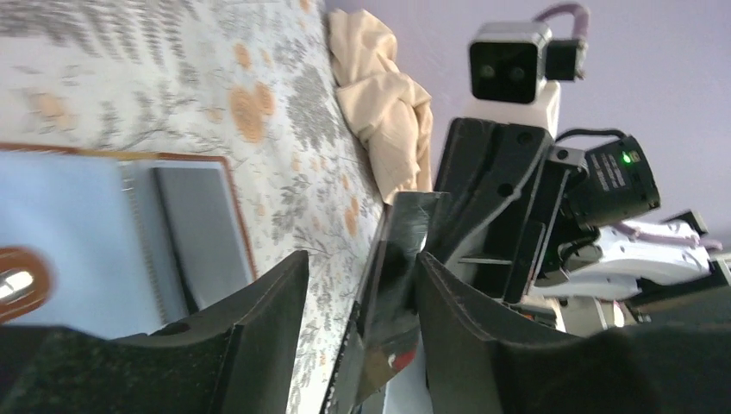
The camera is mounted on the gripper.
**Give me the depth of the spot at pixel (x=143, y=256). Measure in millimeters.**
179 mm

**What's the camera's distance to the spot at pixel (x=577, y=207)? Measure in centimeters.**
26.5 cm

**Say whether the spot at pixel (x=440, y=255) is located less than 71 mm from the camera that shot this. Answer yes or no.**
no

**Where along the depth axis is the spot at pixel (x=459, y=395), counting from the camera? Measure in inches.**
3.1 in

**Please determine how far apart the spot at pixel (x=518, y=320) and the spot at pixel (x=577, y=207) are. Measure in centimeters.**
22.4 cm

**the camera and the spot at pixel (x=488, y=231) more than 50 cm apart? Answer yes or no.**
no

